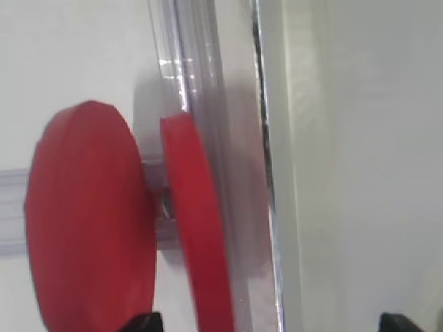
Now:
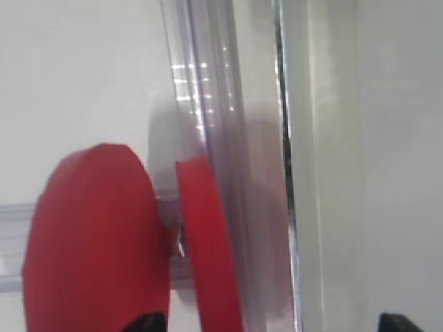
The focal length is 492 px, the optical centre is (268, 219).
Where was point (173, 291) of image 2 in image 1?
[159, 252]
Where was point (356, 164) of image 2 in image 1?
[329, 128]
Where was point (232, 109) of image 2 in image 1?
[212, 75]
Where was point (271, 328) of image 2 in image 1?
[252, 286]
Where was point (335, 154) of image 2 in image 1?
[309, 119]
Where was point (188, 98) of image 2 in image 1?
[170, 62]
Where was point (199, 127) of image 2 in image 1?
[182, 92]
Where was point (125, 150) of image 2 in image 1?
[112, 110]
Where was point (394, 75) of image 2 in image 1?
[362, 43]
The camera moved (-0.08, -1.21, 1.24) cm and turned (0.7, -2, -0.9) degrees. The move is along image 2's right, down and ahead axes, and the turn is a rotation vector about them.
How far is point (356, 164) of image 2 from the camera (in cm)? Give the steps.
In image 1: (329, 128)
Lens distortion: small
With the camera's turn undone = (329, 128) rotated by (-0.7, 2, 0.9) degrees = (348, 135)
Parallax in y = 135 - 164 = -29 px
Pixels from centre = 135 - 219 = -84 px
Depth = (focal length * move down - pixels from centre * move ahead) / parallax = (492 * (-1.21) - (-84) * 1.24) / (-29) = (-595.32 - (-104.16)) / (-29) = -491.16 / (-29) = 16.9 cm
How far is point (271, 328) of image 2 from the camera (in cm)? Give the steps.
In image 1: (252, 286)
Lens distortion: small
With the camera's turn undone = (252, 286) rotated by (-0.7, 2, 0.9) degrees = (268, 292)
Parallax in y = 292 - 328 = -36 px
Pixels from centre = 292 - 219 = 73 px
Depth = (focal length * move down - pixels from centre * move ahead) / parallax = (492 * (-1.21) - 73 * 1.24) / (-36) = (-595.32 - 90.52) / (-36) = -685.84 / (-36) = 19.1 cm
